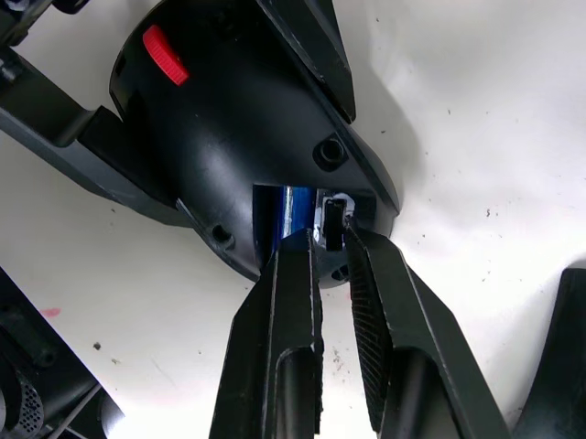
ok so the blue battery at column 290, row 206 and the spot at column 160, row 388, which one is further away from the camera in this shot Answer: spot at column 160, row 388
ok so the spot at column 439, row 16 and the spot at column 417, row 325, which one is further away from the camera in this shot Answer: spot at column 439, row 16
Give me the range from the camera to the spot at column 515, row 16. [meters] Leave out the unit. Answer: 0.106
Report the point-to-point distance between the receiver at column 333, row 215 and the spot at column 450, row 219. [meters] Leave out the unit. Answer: 0.046
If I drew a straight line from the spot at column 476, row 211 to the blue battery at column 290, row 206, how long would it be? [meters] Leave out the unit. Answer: 0.066
